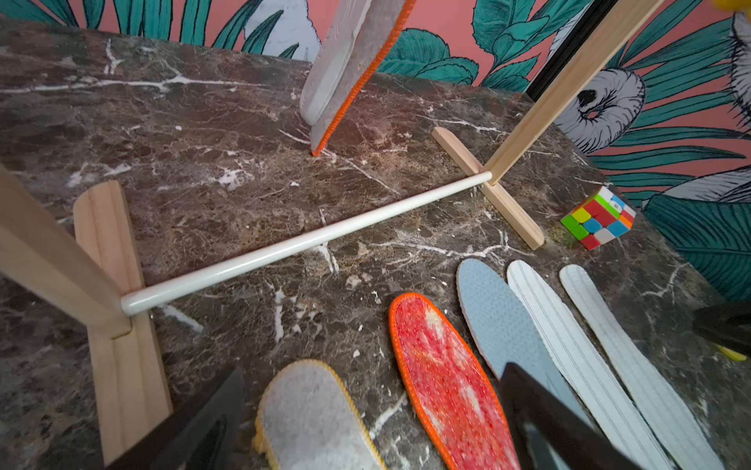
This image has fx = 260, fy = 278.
[request] Hit the coloured cube seen at (600, 219) sideways toward the nearest side edge of the frame. Which way is that, right or left?
[reply] Right.
[request] For the quickest grab of the white striped fabric insole seen at (580, 363), should the gripper parked at the right or left edge of the picture be used?
[reply] Right.
